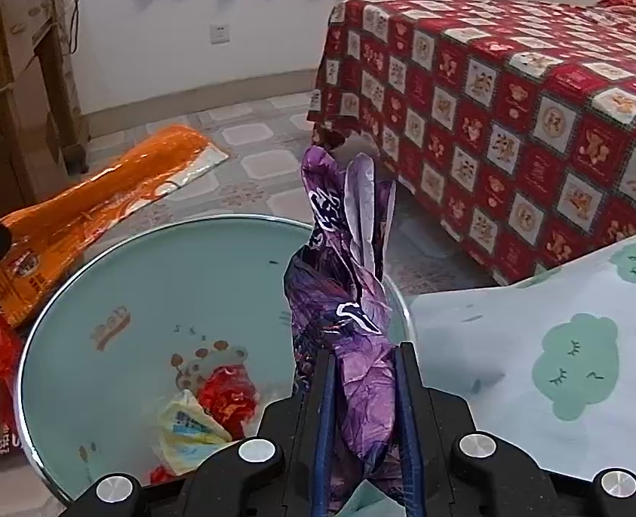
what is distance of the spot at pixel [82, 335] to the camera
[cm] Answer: 28
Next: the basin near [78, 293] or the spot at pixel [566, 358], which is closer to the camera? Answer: spot at pixel [566, 358]
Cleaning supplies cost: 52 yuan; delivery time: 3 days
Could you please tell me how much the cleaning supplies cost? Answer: 52 yuan
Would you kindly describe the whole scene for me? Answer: A gripper is holding a crumpled purple wrapper near a round, pale green container with a few other wrappers inside. An orange package lies to the left, and a red checked cloth hangs down on the right. Behind them are a patterned tile floor and a white wall.
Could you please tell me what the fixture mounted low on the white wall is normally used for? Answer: It looks like a power outlet, which is normally used for plugging in electrical devices.
